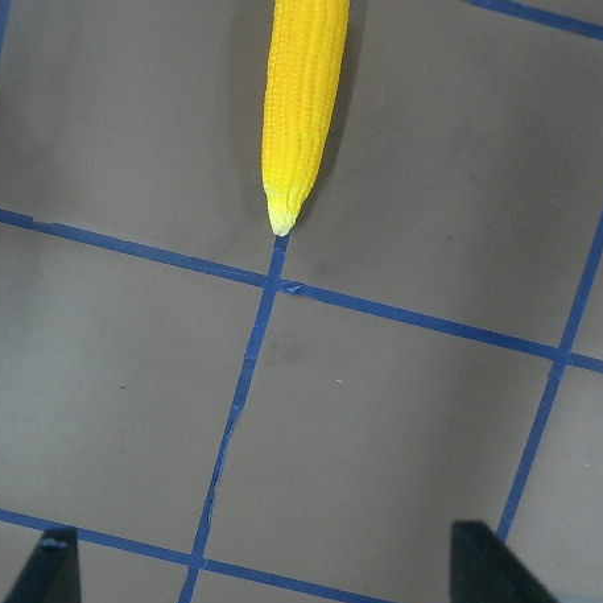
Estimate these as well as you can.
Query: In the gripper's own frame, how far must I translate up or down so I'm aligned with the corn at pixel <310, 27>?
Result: up 225 millimeters
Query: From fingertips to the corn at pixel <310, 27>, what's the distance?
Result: 355 millimeters
